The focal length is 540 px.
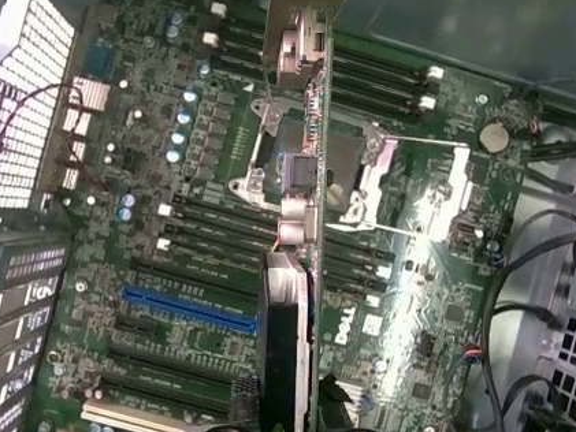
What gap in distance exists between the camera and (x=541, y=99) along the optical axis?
1.256ft

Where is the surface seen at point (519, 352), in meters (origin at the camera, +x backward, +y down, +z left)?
(-0.396, 0.099, -0.168)

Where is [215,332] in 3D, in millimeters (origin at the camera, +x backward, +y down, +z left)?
(-362, 80, 49)

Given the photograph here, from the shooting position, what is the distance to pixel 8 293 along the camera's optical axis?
0.894 ft

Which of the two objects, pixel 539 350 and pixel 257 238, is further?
pixel 539 350

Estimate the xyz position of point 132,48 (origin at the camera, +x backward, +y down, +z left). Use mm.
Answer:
(-359, -112, 105)

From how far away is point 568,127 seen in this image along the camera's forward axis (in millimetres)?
400

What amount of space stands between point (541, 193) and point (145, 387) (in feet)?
1.02

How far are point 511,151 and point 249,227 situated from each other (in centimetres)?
18.8

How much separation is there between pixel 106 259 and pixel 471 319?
0.834 ft

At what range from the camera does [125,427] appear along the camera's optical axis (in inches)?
13.68

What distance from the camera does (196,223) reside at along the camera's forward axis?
35.9 centimetres

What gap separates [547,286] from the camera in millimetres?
399

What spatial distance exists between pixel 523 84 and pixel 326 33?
0.27m

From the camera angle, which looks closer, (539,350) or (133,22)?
(133,22)

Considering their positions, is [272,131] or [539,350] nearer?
[272,131]

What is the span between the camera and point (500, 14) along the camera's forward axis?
288mm

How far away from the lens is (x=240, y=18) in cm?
35.8

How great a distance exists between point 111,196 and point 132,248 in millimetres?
37

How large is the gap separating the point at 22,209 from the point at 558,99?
36.2 cm

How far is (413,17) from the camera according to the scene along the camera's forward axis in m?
0.32
